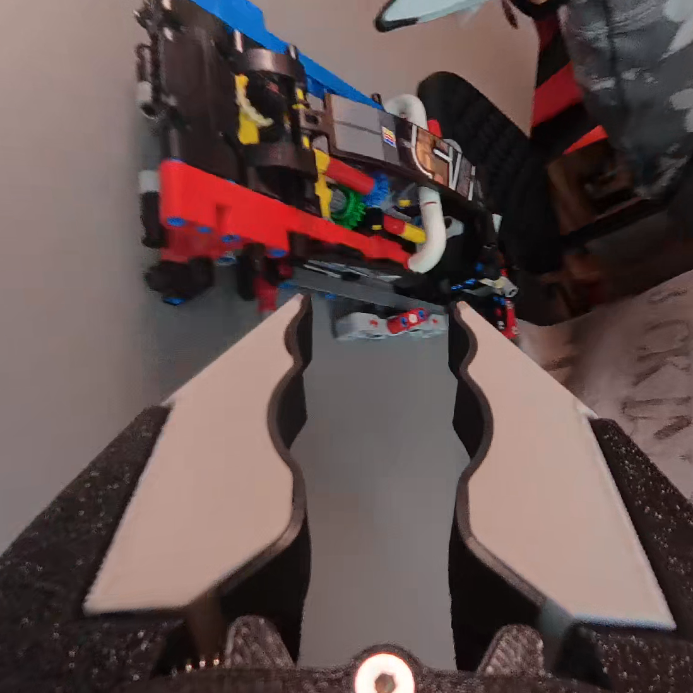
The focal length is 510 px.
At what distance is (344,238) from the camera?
0.565ft

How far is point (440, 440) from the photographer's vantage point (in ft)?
0.860

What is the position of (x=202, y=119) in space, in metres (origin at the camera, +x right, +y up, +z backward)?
(-0.038, 0.062, -0.145)

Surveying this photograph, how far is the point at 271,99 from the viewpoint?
159 mm

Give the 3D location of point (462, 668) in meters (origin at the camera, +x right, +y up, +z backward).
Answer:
(0.054, -0.146, -0.223)

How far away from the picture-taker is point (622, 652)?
55 millimetres

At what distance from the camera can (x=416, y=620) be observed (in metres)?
0.215

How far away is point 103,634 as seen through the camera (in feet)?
0.201

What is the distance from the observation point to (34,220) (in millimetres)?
156

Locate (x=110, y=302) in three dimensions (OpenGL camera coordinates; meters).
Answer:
(-0.071, 0.013, -0.164)

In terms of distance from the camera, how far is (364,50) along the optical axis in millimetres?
316

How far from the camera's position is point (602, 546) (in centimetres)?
6.7
